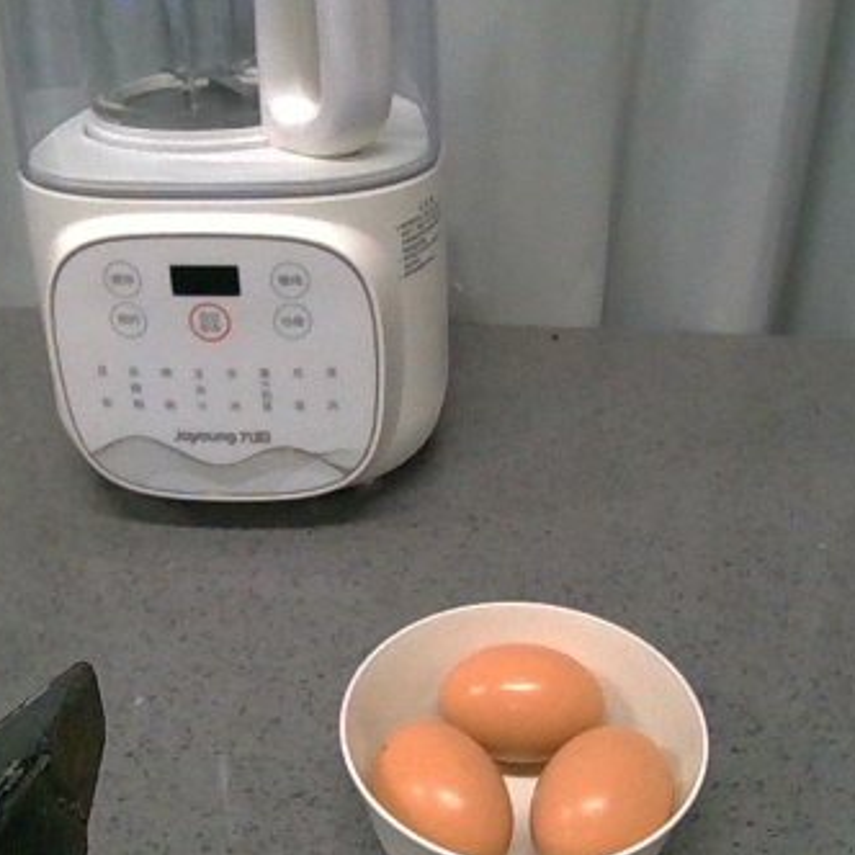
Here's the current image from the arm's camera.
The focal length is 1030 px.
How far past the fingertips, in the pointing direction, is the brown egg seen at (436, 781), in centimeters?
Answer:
Approximately 15.1 cm
